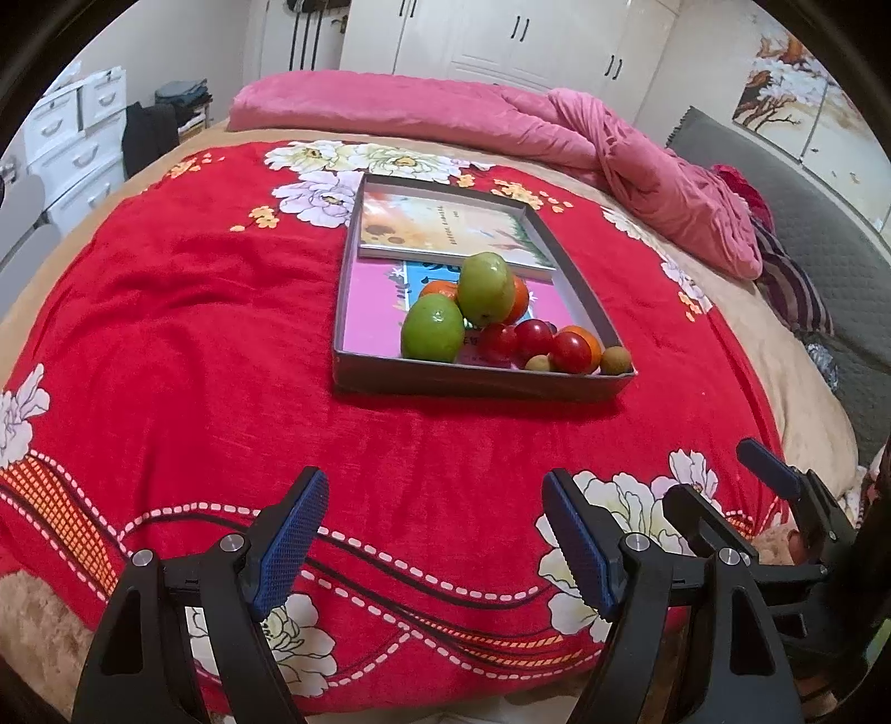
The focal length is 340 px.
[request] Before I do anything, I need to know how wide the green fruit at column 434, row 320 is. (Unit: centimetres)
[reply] 3.8
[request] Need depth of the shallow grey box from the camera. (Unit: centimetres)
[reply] 20.0
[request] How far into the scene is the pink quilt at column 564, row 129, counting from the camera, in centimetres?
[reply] 66.8
